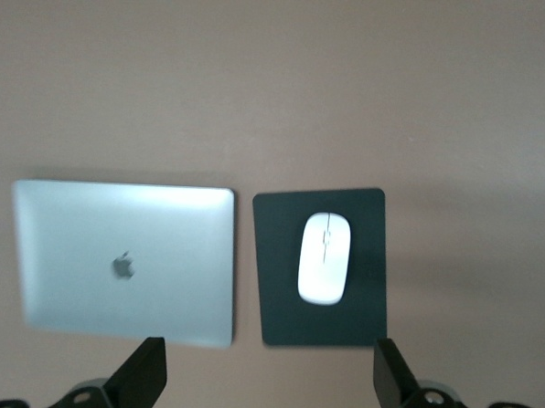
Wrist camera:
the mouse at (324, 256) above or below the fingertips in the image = above
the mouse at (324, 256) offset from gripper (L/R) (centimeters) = right by 5.0
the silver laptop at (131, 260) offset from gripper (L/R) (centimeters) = left by 20.3
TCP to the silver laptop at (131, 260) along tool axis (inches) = 12.0
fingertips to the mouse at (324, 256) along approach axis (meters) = 0.274
